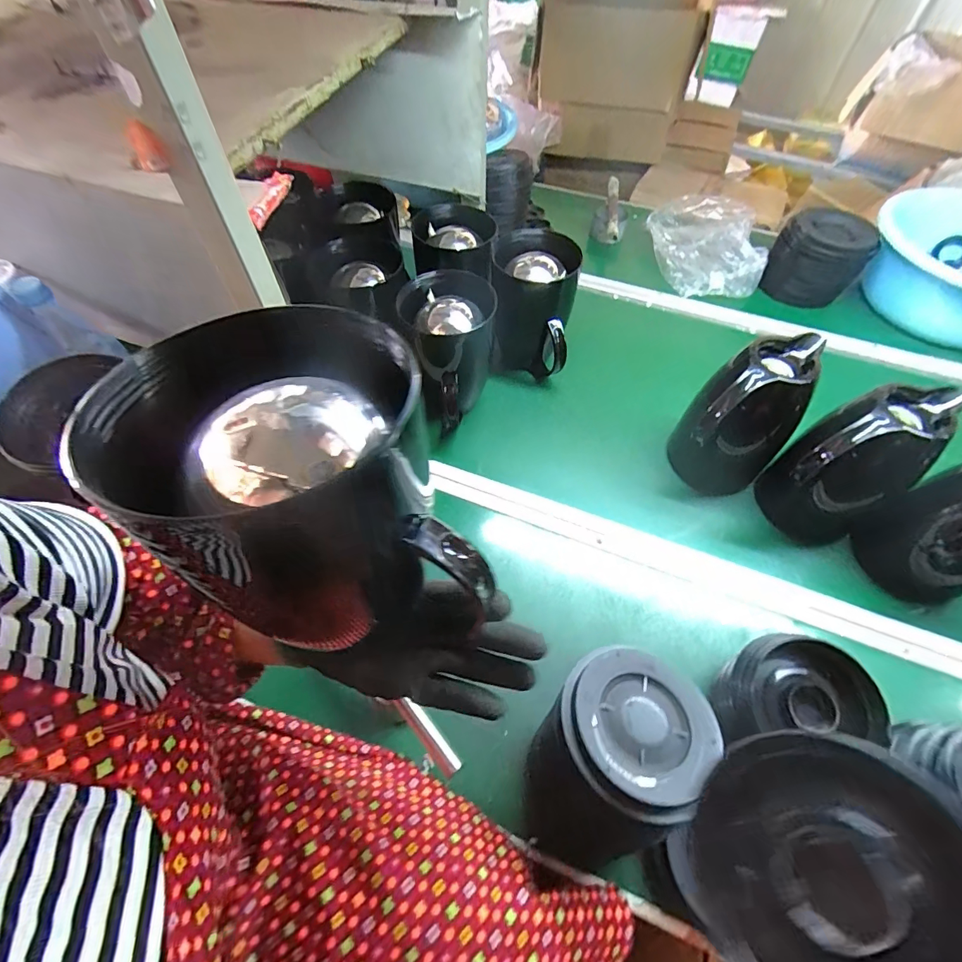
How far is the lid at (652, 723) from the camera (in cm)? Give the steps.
Edge pixels: (567, 677), (708, 775)
True size ≈ 13.2 cm
Size in pixels = sqrt((708 - 567)^2 + (775 - 677)^2) = 172 px
Focal length ≈ 450 px
Depth = focal length * true size / size in pixels = 450 * 13.2 / 172 = 34.5 cm
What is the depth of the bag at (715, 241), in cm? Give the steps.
Edge pixels: (653, 250), (768, 250)
True size ≈ 23.8 cm
Size in pixels = 768 - 653 = 115 px
Depth = focal length * true size / size in pixels = 450 * 23.8 / 115 = 93.1 cm
